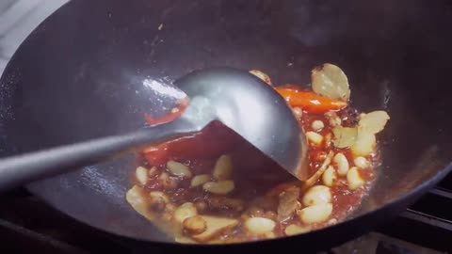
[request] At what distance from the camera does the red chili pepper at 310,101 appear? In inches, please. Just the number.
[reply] 21.8
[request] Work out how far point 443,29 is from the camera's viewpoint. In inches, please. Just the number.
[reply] 19.9
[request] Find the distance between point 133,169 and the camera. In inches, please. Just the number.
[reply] 20.5
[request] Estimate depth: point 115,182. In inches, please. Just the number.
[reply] 20.0
